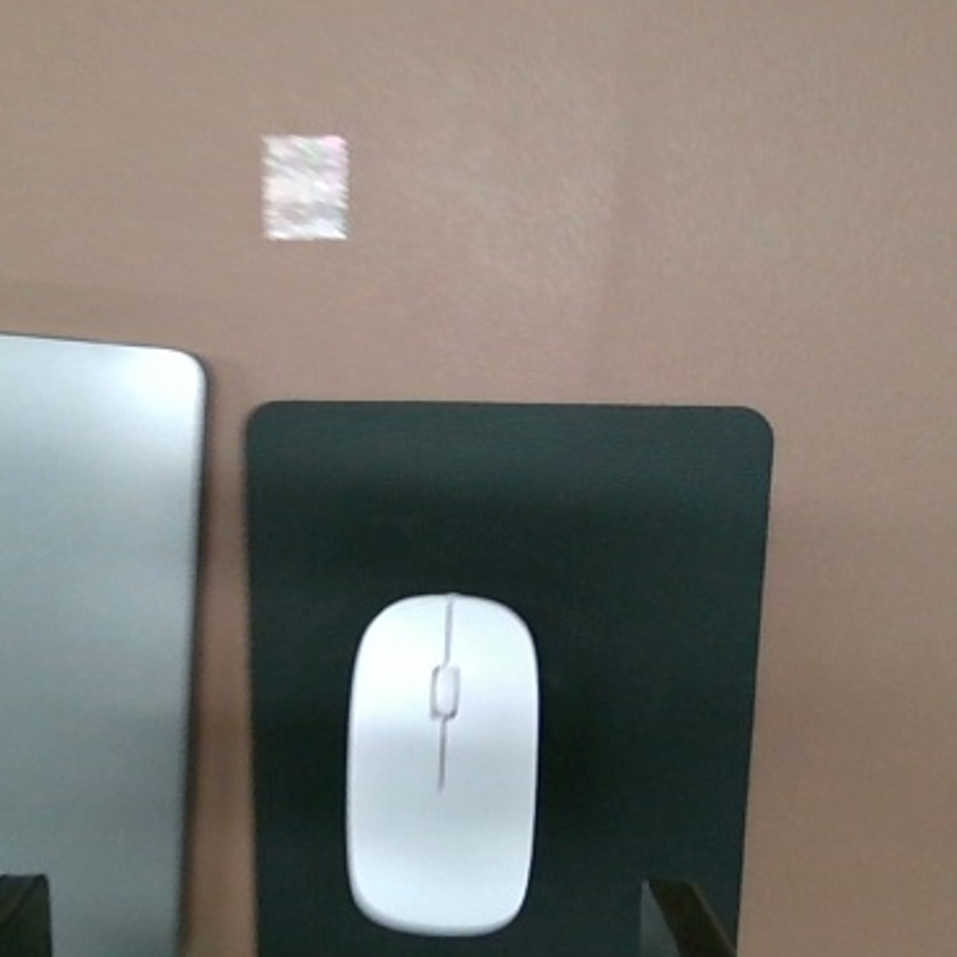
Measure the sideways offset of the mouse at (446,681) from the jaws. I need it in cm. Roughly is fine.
From here, 2 centimetres right.
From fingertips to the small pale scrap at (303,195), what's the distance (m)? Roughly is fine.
0.21 metres in a straight line.
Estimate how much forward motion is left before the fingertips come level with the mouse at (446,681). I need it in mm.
Approx. 151 millimetres.
